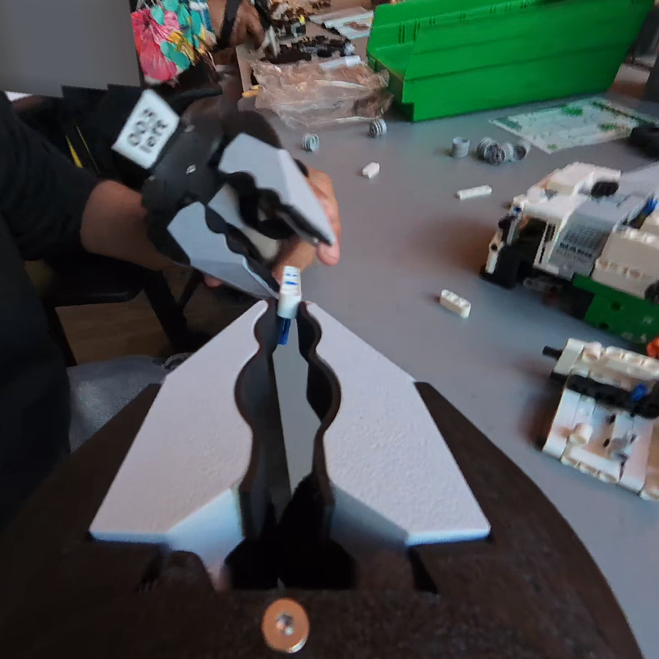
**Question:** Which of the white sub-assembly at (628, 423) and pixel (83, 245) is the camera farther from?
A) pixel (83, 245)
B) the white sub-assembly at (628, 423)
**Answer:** A) pixel (83, 245)

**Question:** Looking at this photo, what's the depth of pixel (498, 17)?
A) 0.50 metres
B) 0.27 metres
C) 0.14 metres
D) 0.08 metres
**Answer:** A) 0.50 metres

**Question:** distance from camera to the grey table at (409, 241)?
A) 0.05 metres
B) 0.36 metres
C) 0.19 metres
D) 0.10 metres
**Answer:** B) 0.36 metres

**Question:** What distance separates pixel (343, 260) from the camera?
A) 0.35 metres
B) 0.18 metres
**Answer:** A) 0.35 metres

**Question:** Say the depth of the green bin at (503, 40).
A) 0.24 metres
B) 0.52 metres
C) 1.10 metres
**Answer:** B) 0.52 metres

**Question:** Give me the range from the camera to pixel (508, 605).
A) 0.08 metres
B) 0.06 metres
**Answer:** B) 0.06 metres

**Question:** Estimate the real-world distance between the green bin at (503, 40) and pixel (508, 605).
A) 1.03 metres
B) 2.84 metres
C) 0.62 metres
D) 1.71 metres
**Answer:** C) 0.62 metres

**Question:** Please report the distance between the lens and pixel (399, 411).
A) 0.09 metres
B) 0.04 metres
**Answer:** A) 0.09 metres

